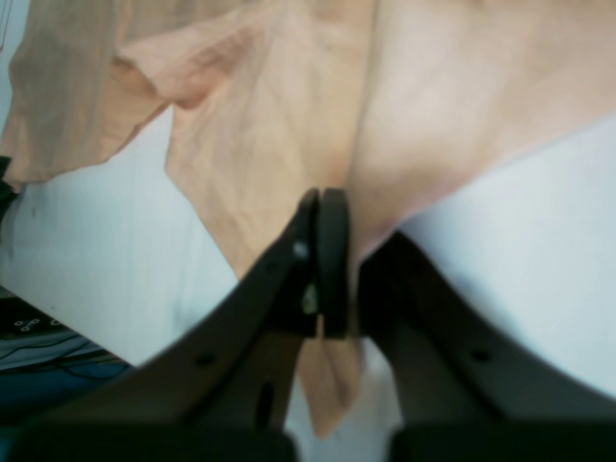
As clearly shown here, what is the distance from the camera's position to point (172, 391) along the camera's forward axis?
54mm

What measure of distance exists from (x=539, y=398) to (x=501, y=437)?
0.63 inches

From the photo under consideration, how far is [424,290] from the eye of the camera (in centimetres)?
7.2

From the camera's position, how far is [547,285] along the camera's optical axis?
99 mm

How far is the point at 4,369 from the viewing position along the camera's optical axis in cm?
80.3

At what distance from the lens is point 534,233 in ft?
0.34

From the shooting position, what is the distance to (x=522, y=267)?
0.10 m

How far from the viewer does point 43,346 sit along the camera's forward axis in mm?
853

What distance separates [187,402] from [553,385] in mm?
54

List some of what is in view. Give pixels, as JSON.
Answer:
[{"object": "T-shirt", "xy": [293, 128]}]

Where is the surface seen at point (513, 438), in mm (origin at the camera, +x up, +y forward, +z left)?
(-23, 37, -23)

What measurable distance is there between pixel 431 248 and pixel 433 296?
0.157 feet

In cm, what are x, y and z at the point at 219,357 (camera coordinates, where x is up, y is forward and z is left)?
(-2.1, 6.0, 1.5)

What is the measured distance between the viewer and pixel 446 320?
0.210 feet
